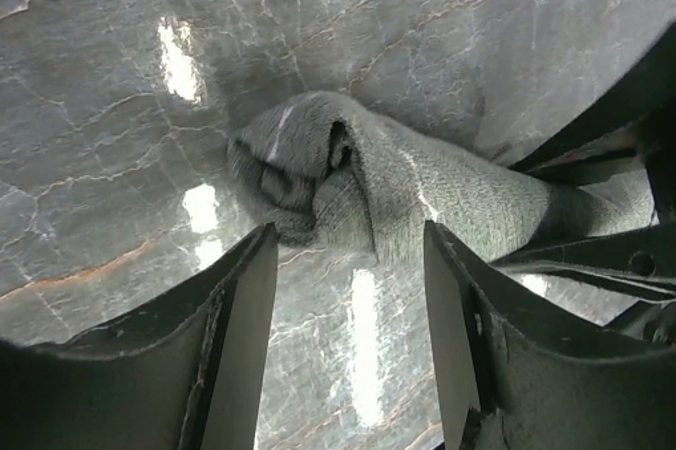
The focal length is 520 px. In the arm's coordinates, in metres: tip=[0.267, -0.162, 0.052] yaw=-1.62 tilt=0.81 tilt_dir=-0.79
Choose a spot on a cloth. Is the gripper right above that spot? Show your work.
Cloth: at (328, 170)
Spot straight below the gripper: (336, 229)
Gap right in the picture: about 0.004 m
Gap up in the picture: about 0.015 m
Picture right, in the arm's axes = (cos(yaw), sin(yaw)) = (cos(-1.62), sin(-1.62)) = (-0.049, -0.999)
Picture up, in the arm's axes = (-sin(yaw), cos(yaw)) = (0.999, -0.049)
Move = gap right * picture right + gap up * picture up = 0.004 * (-0.049, -0.999) + 0.015 * (0.999, -0.049) = (0.015, -0.005) m
New position = tip + move = (0.267, -0.162) + (0.015, -0.005) = (0.282, -0.167) m
Distance to move = sqrt(0.015^2 + (-0.005)^2) = 0.016 m
Lined up (within 0.02 m)? 0.016 < 0.02, so yes
